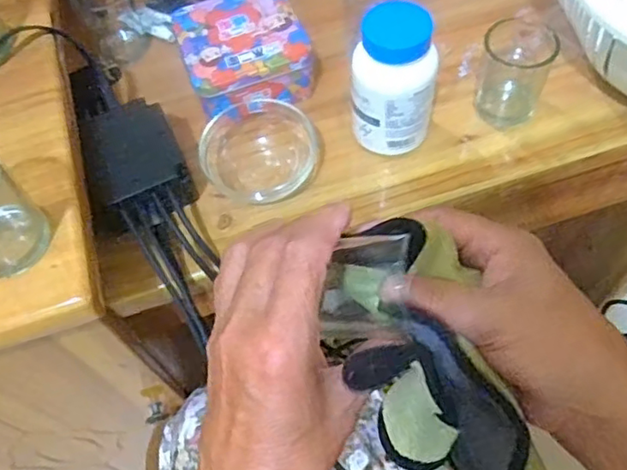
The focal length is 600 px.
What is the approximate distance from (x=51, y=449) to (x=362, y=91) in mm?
515

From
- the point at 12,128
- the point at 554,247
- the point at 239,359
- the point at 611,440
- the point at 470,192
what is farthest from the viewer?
the point at 554,247

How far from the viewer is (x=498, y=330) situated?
0.283 metres

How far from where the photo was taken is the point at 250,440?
9.95 inches

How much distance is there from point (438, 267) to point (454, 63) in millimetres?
280

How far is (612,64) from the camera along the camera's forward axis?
1.451 ft

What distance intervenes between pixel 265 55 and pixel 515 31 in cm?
21.6

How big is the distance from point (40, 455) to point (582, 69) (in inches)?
26.05

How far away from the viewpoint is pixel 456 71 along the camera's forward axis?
0.518m

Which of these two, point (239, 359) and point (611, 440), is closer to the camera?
point (239, 359)

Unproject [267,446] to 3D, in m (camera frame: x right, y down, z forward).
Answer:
(-0.019, 0.089, 0.251)

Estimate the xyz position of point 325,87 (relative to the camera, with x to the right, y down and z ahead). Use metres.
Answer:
(0.010, -0.128, 0.519)

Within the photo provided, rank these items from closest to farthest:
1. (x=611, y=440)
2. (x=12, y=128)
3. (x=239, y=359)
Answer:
(x=239, y=359)
(x=611, y=440)
(x=12, y=128)

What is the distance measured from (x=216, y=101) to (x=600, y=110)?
0.308 meters

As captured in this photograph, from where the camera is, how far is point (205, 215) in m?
0.464

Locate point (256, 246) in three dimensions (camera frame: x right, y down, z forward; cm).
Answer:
(-2.7, 0.6, 28.3)

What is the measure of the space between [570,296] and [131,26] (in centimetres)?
46.6

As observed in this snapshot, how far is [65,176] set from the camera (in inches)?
14.57

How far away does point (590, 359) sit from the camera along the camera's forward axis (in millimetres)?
272

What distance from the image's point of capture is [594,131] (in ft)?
1.567

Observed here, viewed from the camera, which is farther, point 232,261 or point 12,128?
point 12,128

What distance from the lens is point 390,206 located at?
0.459m

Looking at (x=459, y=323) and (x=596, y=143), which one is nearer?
(x=459, y=323)
